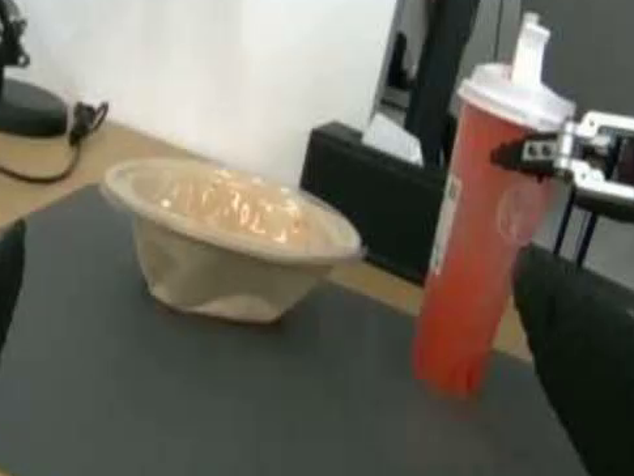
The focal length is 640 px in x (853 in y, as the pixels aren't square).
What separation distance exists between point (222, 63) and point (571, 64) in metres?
1.397

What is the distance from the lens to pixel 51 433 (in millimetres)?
345

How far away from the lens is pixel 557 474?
1.639 ft

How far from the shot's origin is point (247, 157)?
943 mm

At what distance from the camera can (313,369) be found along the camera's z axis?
1.648 ft

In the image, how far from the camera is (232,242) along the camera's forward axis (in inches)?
17.67

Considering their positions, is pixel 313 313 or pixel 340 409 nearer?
pixel 340 409

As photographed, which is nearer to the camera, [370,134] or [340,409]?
[340,409]

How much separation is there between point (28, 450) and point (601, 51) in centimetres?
189.4

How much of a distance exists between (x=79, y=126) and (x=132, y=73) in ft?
0.583

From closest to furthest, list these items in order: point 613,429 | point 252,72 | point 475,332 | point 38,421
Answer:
1. point 613,429
2. point 38,421
3. point 475,332
4. point 252,72

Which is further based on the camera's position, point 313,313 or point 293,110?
point 293,110

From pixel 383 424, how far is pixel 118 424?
7.70 inches

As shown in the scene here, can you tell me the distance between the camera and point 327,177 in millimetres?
755

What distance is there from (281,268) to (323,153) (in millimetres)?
286

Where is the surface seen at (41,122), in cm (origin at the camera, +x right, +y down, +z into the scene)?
(-34.5, -11.0, 76.0)

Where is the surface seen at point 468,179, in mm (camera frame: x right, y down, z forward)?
(111, -33, 505)

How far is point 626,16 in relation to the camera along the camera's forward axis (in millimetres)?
1820

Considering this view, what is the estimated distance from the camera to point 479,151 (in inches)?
19.62

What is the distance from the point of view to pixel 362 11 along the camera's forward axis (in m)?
0.894

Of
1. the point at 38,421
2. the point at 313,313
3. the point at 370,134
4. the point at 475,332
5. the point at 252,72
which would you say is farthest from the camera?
the point at 252,72

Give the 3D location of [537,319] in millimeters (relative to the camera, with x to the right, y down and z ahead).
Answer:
(41, 12, 127)

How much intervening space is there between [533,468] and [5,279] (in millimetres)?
456
